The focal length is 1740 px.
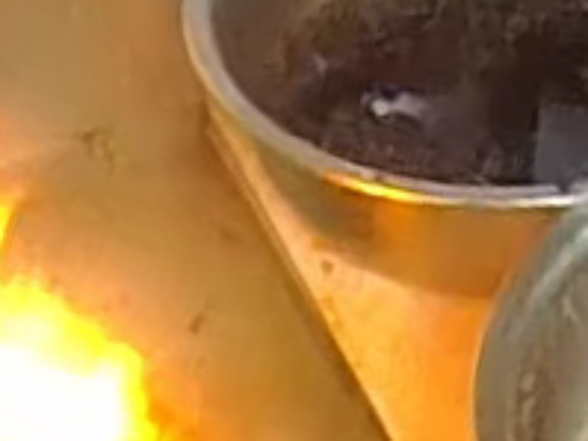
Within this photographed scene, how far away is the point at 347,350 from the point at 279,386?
57mm

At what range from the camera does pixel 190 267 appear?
1169 mm

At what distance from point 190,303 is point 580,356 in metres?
0.316

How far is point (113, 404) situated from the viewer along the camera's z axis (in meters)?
0.758

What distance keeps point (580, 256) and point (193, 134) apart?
15.70 inches

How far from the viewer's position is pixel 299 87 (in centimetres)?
115.4

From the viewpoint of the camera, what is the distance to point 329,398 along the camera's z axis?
1.078 metres

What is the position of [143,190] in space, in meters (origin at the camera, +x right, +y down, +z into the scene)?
(-0.104, -0.020, 1.211)

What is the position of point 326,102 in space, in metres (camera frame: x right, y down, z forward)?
(0.022, -0.079, 1.162)

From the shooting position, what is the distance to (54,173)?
1.210 meters

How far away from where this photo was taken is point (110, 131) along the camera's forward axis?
1.219 meters

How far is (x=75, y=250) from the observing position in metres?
1.167

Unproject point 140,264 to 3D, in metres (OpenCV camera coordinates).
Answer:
(-0.102, 0.029, 1.167)

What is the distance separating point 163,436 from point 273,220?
376 millimetres

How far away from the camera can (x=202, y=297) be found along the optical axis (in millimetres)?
1147

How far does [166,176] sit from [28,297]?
0.470 m

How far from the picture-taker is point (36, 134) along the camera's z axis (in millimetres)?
1210

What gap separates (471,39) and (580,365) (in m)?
0.368
